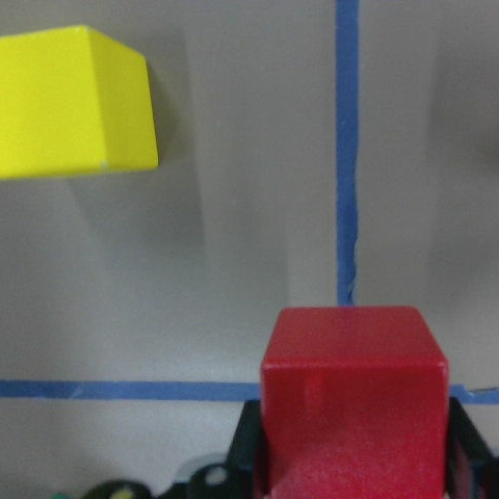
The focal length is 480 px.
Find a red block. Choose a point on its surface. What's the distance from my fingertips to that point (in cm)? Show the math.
Where the fingertips would meet: pixel (349, 423), depth ≈ 16.0 cm
Red block: pixel (355, 376), depth ≈ 12.6 cm
Ahead = object depth − fingertip depth = 12.6 − 16.0 = -3.4 cm
Right of the fingertips ≈ -0.1 cm
Down from the fingertips ≈ -2.4 cm
Straight-line distance = √(ahead² + right² + down²) = √((-3.4)² + (-0.1)² + (-2.4)²) = 4.2 cm
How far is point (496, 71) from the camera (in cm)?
20.1
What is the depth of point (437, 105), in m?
0.20
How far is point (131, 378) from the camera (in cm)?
24.2
